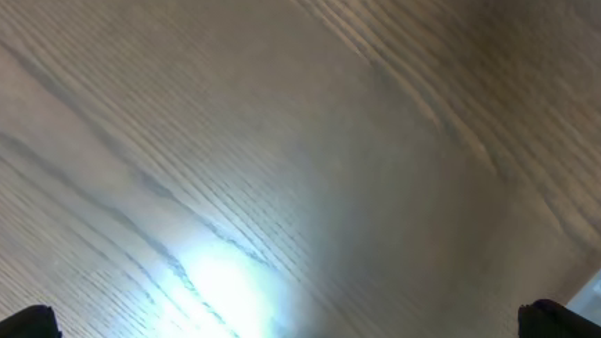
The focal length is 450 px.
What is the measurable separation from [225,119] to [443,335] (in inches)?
10.34

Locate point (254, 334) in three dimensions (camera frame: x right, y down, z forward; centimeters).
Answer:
(-4.0, 14.4, 39.2)

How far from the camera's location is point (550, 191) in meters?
0.37

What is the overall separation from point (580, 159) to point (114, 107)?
398 mm

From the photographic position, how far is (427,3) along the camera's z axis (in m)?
0.37

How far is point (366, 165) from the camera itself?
0.38m

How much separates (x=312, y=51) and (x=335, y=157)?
0.298ft

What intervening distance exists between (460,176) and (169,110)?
0.25 m

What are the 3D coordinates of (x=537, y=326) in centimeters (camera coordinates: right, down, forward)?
(4.8, 3.2, 9.0)

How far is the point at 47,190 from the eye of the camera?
395 mm

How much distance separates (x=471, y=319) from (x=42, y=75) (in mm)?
426

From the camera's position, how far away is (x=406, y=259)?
38.2 cm

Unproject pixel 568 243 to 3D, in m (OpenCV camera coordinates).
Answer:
(0.226, 0.062, 0.375)

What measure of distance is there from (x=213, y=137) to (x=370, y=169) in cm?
13.6

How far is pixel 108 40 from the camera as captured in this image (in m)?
0.39

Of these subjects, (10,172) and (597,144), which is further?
(10,172)

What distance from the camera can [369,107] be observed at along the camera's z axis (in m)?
0.38

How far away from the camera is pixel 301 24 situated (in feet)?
1.24

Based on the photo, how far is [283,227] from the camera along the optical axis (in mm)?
386
